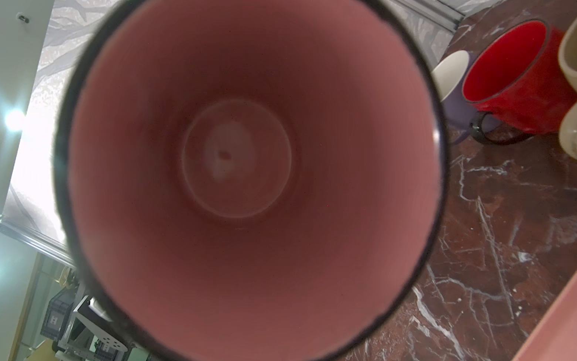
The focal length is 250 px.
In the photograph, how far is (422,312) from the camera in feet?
1.189

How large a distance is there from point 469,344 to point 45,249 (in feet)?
3.364

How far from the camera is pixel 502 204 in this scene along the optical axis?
0.328 m

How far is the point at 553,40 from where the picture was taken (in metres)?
0.260

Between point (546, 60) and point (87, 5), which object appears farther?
point (87, 5)

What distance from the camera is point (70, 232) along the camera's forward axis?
4.5 centimetres

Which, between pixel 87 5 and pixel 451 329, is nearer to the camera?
pixel 451 329

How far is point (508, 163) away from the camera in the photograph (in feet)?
1.132

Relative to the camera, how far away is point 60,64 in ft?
1.969

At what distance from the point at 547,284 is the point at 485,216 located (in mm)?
94

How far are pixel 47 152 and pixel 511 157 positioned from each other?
1033 mm

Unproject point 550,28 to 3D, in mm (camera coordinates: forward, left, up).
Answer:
(266, -244, 136)

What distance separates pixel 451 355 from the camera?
306 mm

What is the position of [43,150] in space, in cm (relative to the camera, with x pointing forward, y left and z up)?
(64.8, 72.9, 8.2)

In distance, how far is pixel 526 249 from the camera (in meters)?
0.287

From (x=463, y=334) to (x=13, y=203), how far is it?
3.646ft

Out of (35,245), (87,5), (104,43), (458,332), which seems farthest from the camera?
(35,245)

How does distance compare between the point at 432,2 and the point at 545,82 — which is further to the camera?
the point at 432,2

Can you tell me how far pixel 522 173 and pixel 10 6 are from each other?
2.488m

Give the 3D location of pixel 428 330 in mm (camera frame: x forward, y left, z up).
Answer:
(343, -170, -174)

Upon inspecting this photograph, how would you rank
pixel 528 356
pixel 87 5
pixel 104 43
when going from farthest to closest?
pixel 87 5 → pixel 528 356 → pixel 104 43

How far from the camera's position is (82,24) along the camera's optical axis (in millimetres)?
584

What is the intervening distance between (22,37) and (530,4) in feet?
7.980
